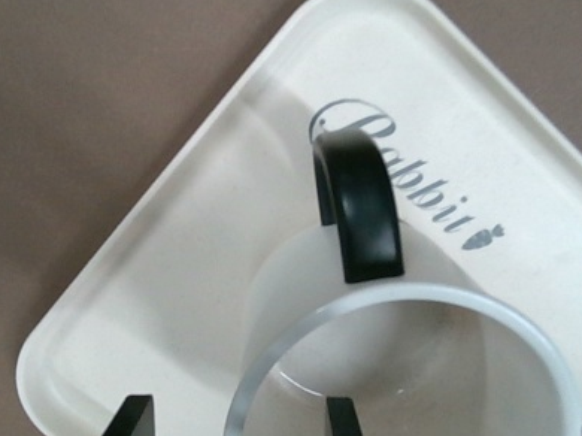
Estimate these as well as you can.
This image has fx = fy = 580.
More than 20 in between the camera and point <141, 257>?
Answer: No.
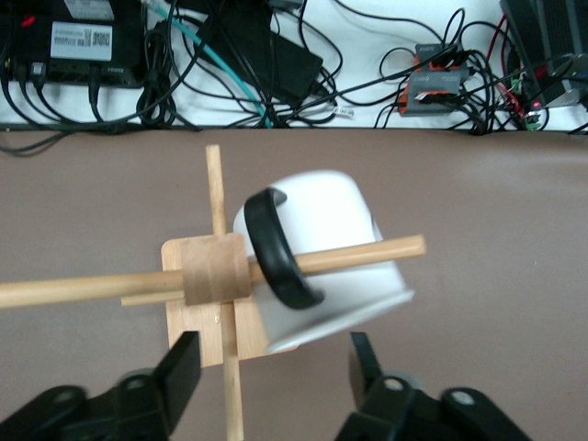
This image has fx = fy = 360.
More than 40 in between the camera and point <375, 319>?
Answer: No.
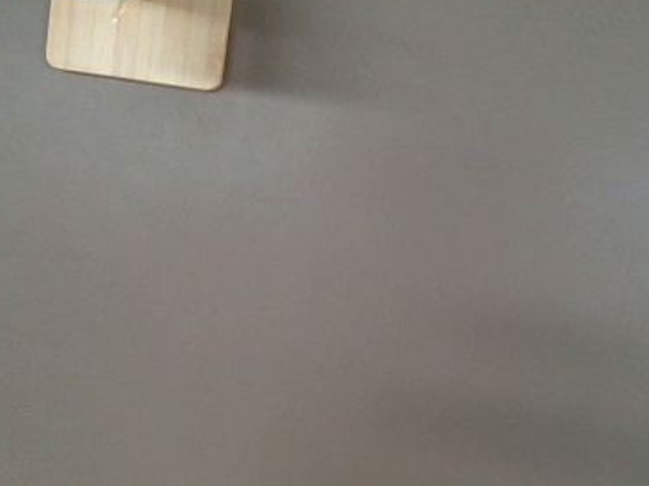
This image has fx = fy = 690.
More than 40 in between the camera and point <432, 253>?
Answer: No.
